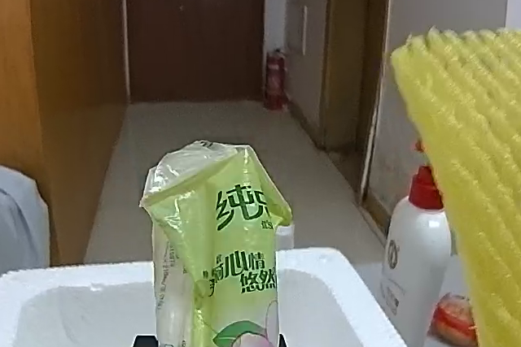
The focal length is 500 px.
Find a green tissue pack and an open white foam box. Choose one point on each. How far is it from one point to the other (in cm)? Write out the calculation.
Green tissue pack: pixel (216, 296), depth ≈ 10.9 cm
Open white foam box: pixel (9, 346), depth ≈ 19.6 cm
Offset in the image plane ≈ 9.3 cm
Depth offset = 19.6 - 10.9 = 8.7 cm
Total distance = sqrt(offset in the image plane^2 + depth offset^2) = sqrt(9.3^2 + 8.7^2) = 12.7 cm
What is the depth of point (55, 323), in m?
0.239
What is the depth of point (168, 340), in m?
0.109
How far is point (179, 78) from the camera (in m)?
3.761
